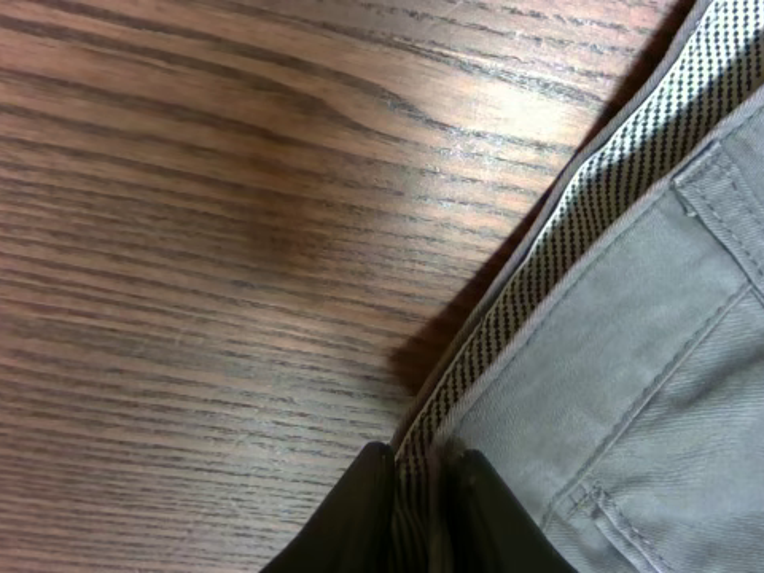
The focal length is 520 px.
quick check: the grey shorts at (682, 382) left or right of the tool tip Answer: Right.
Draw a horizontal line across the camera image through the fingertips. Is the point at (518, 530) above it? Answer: No.
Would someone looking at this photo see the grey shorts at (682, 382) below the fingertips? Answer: No.
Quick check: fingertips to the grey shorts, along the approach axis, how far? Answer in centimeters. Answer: 4.3 cm.
